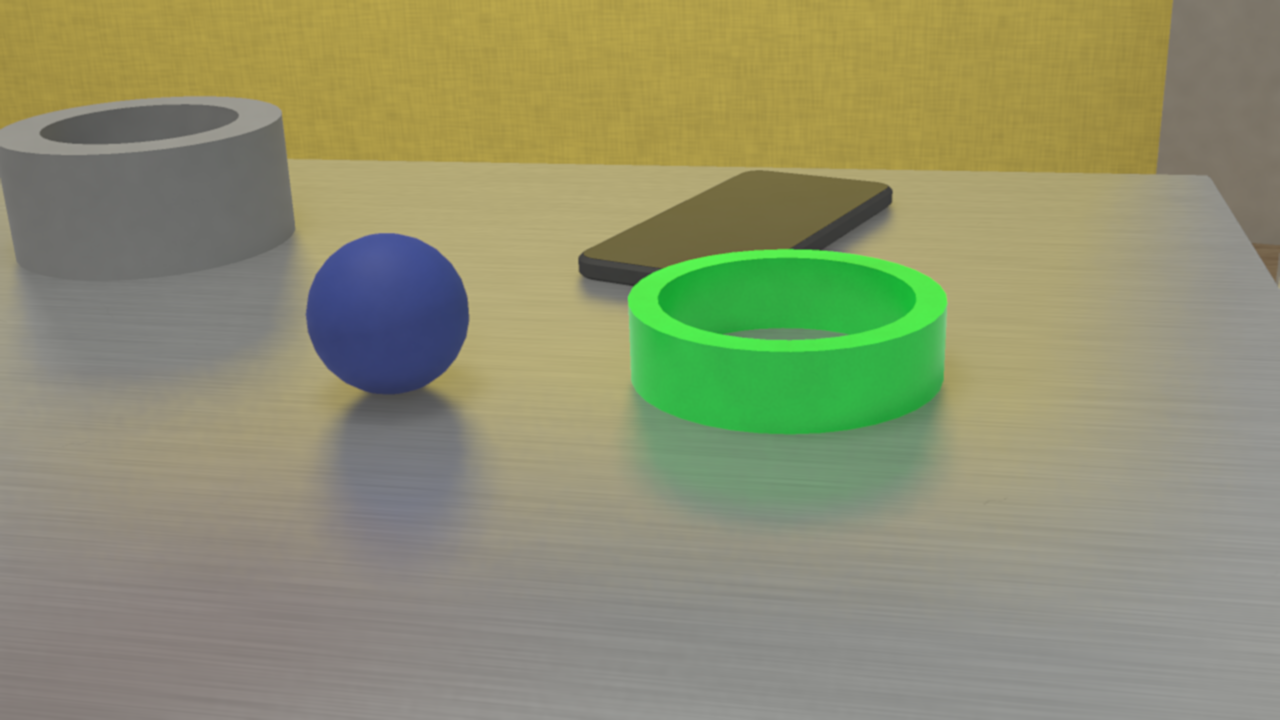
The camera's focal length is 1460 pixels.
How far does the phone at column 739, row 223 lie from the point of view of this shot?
Approx. 56.3 cm

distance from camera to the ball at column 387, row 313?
Approx. 40.5 cm

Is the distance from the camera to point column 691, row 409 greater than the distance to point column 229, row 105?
Nope

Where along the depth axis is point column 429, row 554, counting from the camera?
Approx. 34.0 cm

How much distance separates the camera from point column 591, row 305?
Approx. 50.3 cm

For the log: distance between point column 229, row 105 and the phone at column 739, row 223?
Approx. 22.2 cm

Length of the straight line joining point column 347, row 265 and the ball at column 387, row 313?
Approx. 1.9 cm

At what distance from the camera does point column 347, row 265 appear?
Approx. 41.1 cm

